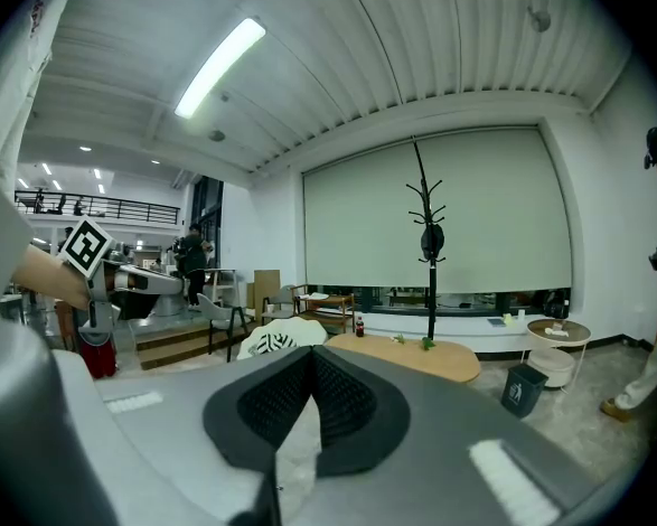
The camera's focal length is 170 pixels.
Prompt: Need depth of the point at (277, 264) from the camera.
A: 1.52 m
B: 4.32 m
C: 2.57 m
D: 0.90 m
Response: C

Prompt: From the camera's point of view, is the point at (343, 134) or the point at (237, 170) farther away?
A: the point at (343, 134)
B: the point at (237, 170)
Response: B

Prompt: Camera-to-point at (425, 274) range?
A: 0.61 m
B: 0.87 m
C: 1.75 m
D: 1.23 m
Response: C

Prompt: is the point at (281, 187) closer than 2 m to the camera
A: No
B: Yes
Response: A

